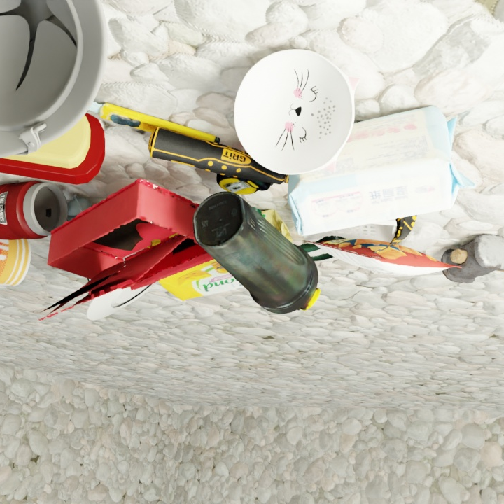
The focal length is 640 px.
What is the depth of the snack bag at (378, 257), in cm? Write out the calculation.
Edges: (314, 243), (445, 269)
Real size parallel to the image plane ≈ 17.1 cm
Apparent size = √((445 − 314)² + (269 − 243)²) = 134 px
Depth = focal length × real size / apparent size = 640 × 17.1 / 134 = 81.7 cm
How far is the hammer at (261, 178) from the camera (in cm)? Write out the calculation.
Edges: (149, 139), (405, 236)
Real size parallel to the image plane ≈ 31.4 cm
Apparent size = √((405 − 149)² + (236 − 139)²) = 274 px
Depth = focal length × real size / apparent size = 640 × 31.4 / 274 = 73.3 cm
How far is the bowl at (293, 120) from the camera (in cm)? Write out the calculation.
Edges: (292, 49), (292, 175)
Real size parallel to the image plane ≈ 12.1 cm
Apparent size = 175 − 49 = 126 px
Depth = focal length × real size / apparent size = 640 × 12.1 / 126 = 61.5 cm
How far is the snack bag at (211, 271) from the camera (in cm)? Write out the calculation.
Edges: (174, 296), (283, 220)
Real size parallel to the image plane ≈ 20.7 cm
Apparent size = √((283 − 174)² + (296 − 220)²) = 133 px
Depth = focal length × real size / apparent size = 640 × 20.7 / 133 = 99.6 cm
